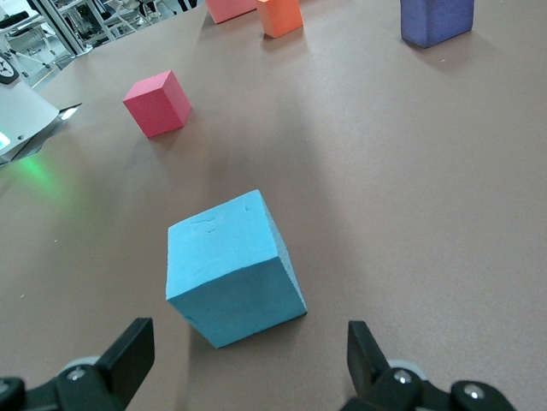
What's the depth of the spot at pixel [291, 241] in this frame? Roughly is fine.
10in
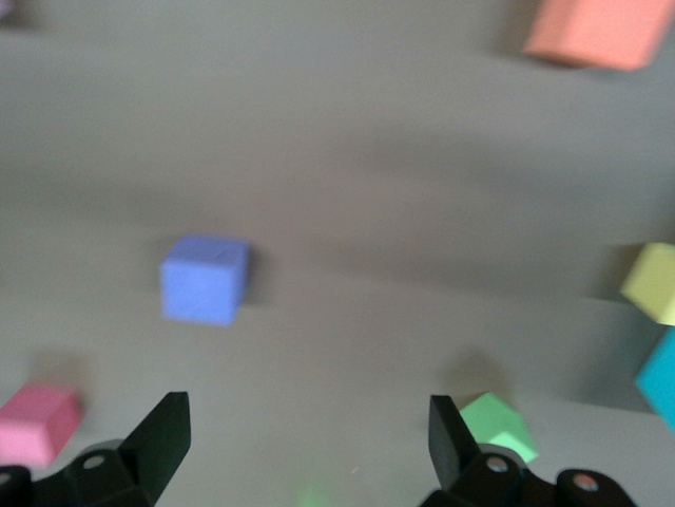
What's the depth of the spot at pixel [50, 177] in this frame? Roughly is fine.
15in
